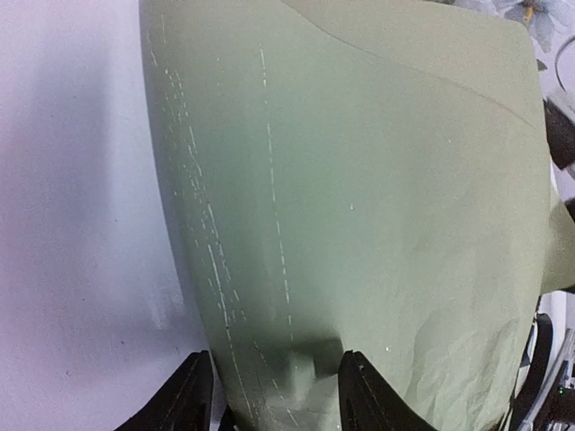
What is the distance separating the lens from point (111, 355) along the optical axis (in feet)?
0.291

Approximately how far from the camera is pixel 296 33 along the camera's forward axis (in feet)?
0.415

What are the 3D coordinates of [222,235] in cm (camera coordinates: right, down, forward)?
(-2.1, 0.9, 10.9)

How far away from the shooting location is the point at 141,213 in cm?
10.2

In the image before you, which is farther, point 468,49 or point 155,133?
point 468,49

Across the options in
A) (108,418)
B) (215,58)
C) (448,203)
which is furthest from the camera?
(448,203)

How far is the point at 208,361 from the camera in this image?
3.58 inches

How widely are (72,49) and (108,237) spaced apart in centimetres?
8.0

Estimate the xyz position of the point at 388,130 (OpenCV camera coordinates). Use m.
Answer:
(0.050, -0.037, 0.133)

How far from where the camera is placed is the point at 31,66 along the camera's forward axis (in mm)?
85

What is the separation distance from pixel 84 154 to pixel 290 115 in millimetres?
82

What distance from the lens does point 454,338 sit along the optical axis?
0.134 metres

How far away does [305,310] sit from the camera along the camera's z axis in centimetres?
11.2

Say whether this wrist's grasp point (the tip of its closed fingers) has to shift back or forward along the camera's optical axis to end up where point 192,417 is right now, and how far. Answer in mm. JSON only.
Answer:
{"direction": "back", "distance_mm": 20}

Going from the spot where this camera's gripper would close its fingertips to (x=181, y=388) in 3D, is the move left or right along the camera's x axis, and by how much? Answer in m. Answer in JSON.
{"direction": "left", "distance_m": 0.026}

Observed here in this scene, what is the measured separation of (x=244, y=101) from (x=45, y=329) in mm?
114

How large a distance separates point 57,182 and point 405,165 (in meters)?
0.144

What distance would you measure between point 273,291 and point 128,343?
0.057m

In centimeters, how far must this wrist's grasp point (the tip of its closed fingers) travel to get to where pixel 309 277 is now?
3.5

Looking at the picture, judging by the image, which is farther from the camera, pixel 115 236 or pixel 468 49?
pixel 468 49

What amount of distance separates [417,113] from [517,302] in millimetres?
134

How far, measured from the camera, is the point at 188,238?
0.353 feet

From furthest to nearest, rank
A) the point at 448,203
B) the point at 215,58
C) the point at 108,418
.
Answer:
the point at 448,203
the point at 215,58
the point at 108,418

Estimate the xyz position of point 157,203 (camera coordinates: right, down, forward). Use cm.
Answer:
(-4.4, -0.2, 10.5)

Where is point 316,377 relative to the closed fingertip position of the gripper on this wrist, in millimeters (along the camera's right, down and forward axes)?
(14, 15, 16)

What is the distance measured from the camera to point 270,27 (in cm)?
12.2
